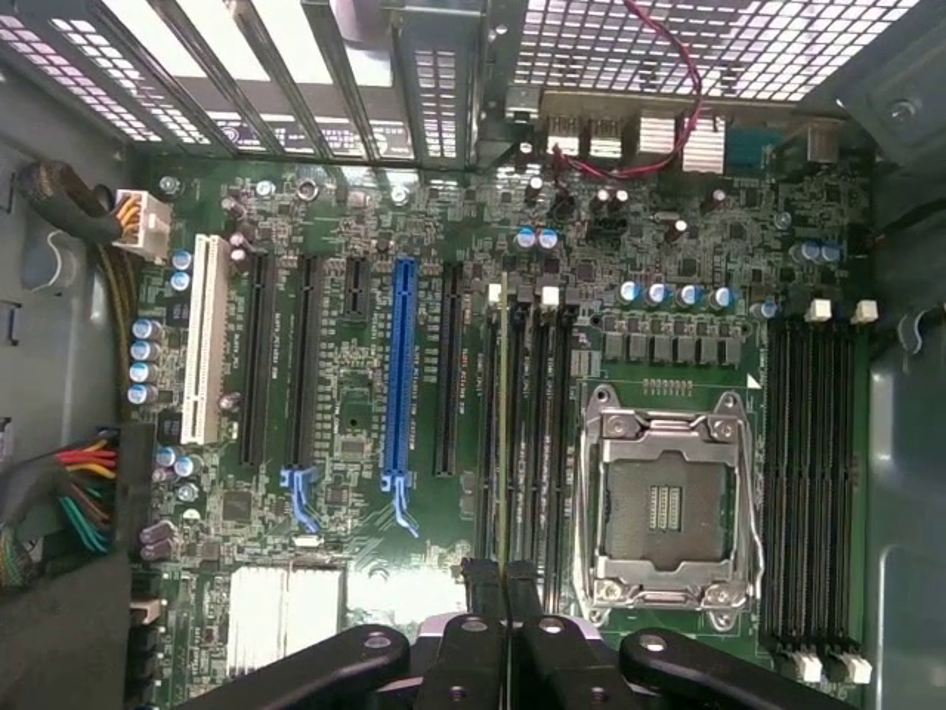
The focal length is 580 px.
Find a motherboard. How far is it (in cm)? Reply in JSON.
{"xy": [405, 376], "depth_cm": 25.0}
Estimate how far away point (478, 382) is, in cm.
25.4
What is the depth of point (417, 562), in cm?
25.0
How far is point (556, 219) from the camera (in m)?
0.256
